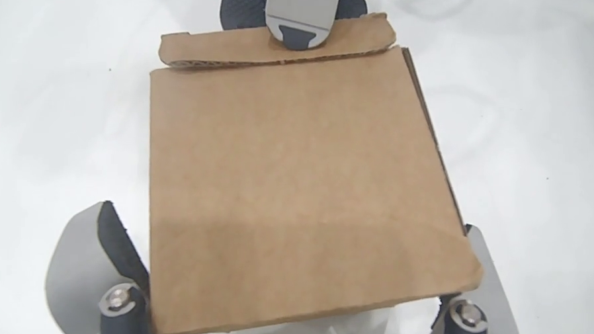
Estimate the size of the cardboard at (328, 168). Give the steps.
Physical size ≈ 8.6 cm
Edges: (150, 187), (440, 157)
Size in pixels = √((440 - 150)² + (187 - 157)²) = 292 px
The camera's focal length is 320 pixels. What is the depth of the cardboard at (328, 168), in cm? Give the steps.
Depth = focal length · physical size / size in pixels = 320 · 8.6 / 292 = 9.4 cm
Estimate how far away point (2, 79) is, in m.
0.193
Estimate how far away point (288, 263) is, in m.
0.084
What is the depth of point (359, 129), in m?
0.098
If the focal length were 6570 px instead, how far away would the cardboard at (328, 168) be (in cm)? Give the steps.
Depth = focal length · physical size / size in pixels = 6570 · 8.6 / 292 = 193.5 cm
